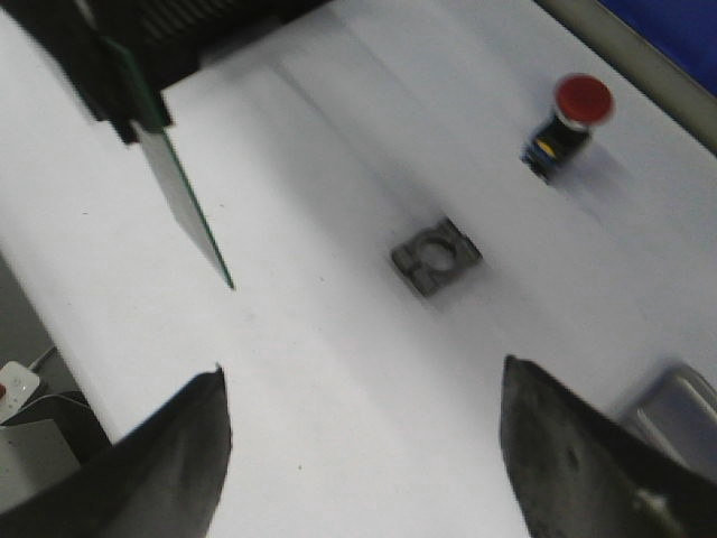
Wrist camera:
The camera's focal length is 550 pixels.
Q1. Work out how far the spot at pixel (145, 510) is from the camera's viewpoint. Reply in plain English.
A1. The camera is 7.5 cm from the spot at pixel (145, 510).

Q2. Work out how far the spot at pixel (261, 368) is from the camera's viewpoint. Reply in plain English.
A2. I'd estimate 36.0 cm.

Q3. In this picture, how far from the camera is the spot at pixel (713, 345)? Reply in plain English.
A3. Estimated at 38.5 cm.

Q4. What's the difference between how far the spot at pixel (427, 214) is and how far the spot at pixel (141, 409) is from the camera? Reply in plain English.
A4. Just about 6.8 cm.

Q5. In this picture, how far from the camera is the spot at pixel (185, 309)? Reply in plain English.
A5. Somewhere near 37.2 cm.

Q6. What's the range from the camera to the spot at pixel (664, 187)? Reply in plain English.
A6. About 43.5 cm.

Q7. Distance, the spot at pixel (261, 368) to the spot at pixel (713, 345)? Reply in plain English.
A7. My estimate is 31.0 cm.

